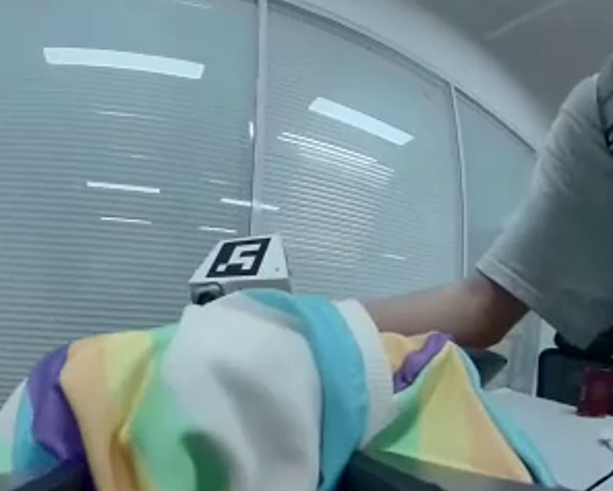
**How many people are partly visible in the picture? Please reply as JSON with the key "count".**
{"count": 1}

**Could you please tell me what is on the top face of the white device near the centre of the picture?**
It is a square black-and-white marker pattern.

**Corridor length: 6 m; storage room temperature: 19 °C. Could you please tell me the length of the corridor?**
The corridor is 6 m long.

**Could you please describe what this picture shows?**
A colourful striped piece of fabric fills the foreground, with a person's arm reaching in behind it, a white device bearing a black-and-white marker, and glass panels with blinds in the background.

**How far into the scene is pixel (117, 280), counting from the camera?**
75.4 centimetres.

